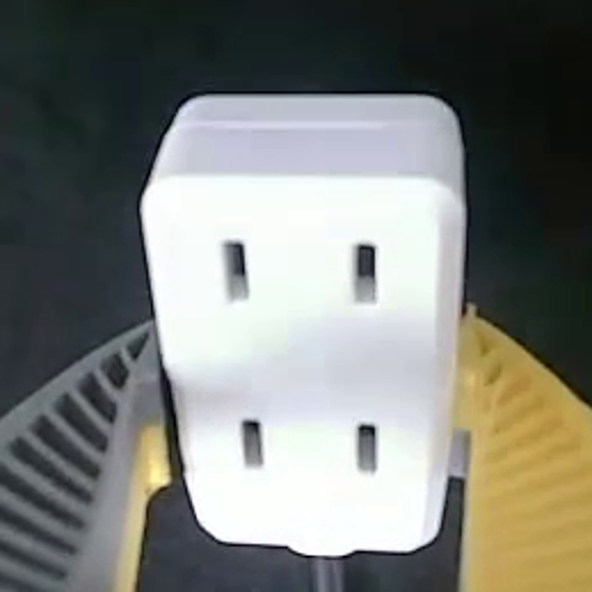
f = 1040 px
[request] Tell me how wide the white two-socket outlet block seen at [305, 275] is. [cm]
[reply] 3.2cm.
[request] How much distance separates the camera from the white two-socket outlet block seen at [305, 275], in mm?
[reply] 107mm.
